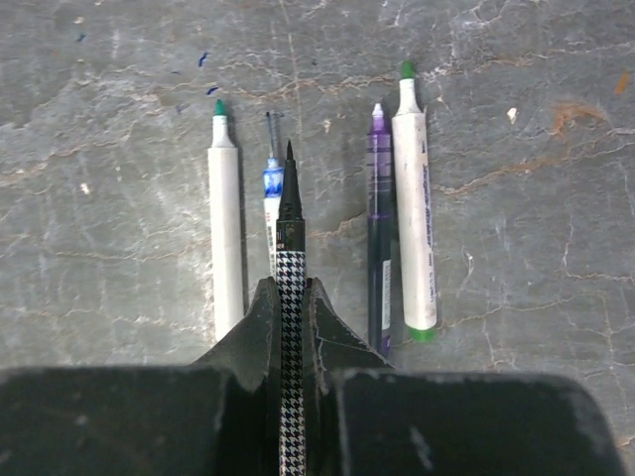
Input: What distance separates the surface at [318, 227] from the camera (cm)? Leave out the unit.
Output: 18.6
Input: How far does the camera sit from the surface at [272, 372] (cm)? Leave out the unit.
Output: 7.3
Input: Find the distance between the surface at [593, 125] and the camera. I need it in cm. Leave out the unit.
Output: 16.6
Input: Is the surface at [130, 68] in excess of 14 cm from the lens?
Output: yes
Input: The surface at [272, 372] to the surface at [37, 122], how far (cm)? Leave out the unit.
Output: 19.3
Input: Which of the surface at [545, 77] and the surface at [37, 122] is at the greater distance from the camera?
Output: surface at [37, 122]
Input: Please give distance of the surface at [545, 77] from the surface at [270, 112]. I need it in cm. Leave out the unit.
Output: 10.8
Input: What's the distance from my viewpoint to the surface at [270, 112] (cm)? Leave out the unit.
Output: 18.1
